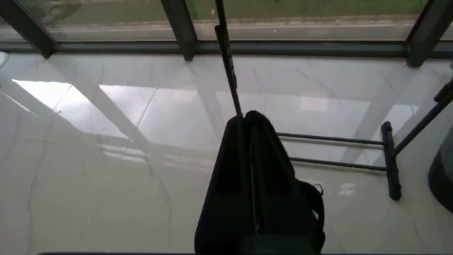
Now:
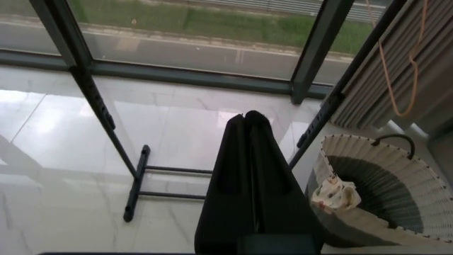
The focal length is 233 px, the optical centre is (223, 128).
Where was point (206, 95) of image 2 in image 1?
[304, 64]
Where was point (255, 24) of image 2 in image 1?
out of view
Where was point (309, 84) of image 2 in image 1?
[435, 42]
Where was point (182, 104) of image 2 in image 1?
[281, 75]
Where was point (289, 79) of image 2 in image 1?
[404, 39]
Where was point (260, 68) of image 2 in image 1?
[366, 29]
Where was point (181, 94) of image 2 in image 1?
[279, 66]
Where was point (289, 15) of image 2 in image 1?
out of view
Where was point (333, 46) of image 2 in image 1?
out of view
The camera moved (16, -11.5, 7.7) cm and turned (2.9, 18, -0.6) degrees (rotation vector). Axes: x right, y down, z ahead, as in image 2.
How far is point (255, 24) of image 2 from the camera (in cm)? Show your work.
Match in image 1: out of view, so can't triangulate
Depth ~ 135.7 cm
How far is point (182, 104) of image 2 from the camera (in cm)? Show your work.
Match in image 1: (281, 75)
Lens distortion: small
Without the rotation = (281, 75) rotated by (-2.9, -18, 0.6) degrees = (207, 89)
Parallax in x = 207 - 182 = 25 px
Pixels from centre = 207 - 223 = -16 px
Depth = (focal length * move right - pixels from centre * move ahead) / parallax = (233 * 16 - (-16) * 7.7) / 25 = (3728 - (-123.2)) / 25 = 3851.2 / 25 = 154.0 cm
